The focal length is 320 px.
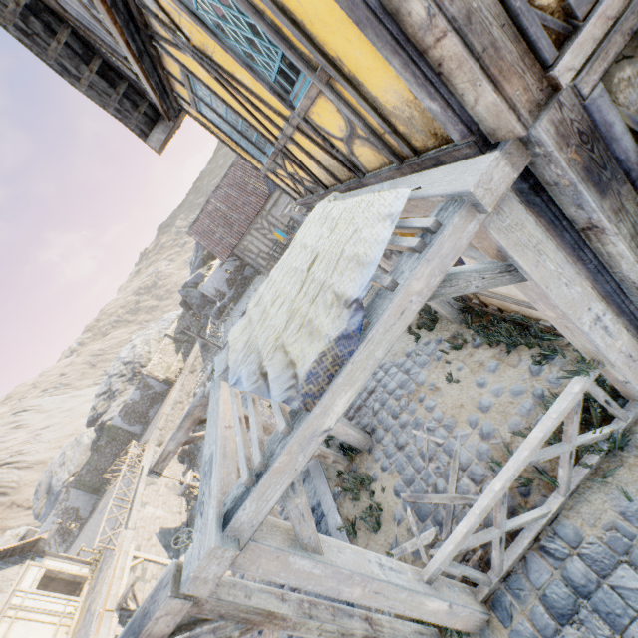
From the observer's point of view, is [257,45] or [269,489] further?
[257,45]

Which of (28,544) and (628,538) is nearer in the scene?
(628,538)

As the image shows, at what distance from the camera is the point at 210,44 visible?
2996 mm

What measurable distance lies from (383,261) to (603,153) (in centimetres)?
305

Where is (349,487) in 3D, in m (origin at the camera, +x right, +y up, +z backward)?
(0.51, -2.83, -5.34)

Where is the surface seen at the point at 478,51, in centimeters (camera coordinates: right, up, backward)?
(76, 128, -153)

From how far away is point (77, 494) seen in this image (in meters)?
30.8

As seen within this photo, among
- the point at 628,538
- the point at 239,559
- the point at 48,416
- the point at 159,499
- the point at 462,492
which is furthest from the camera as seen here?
the point at 48,416

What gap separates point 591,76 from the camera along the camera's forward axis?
5.36 ft

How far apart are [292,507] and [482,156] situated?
251cm

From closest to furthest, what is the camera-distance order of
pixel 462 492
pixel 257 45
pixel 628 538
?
pixel 257 45, pixel 628 538, pixel 462 492

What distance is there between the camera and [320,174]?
14.3ft

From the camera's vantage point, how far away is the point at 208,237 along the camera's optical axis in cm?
2178

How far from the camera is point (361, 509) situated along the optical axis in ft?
15.7

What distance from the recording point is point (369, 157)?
2994mm

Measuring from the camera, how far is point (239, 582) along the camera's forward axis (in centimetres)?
250

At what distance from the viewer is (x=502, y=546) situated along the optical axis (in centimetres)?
304

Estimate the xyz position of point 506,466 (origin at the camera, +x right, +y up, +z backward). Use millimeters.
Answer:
(1683, -1317, -2857)

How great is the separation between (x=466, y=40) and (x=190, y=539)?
21688 millimetres

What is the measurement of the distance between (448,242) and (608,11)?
4.29ft

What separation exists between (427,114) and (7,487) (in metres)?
71.3

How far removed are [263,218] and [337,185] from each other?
58.0ft
